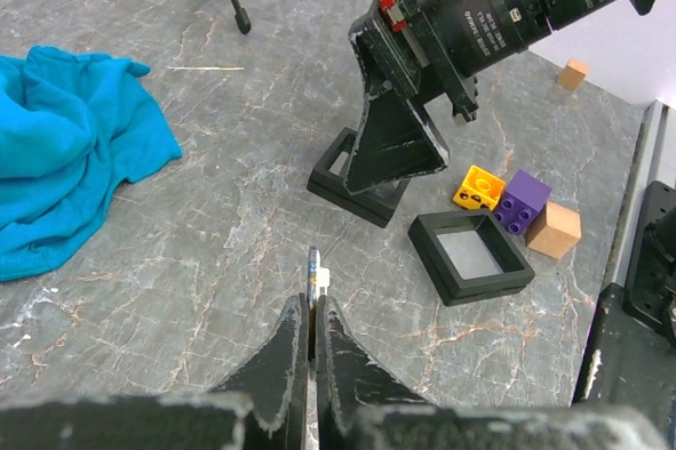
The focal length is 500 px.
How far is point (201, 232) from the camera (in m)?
0.335
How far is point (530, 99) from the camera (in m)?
0.561
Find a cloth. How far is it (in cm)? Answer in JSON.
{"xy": [12, 137], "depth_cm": 23.8}
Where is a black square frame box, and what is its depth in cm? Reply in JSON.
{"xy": [496, 274], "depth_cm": 34.6}
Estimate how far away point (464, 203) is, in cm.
40.8
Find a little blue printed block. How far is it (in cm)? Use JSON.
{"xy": [524, 199], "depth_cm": 39.1}
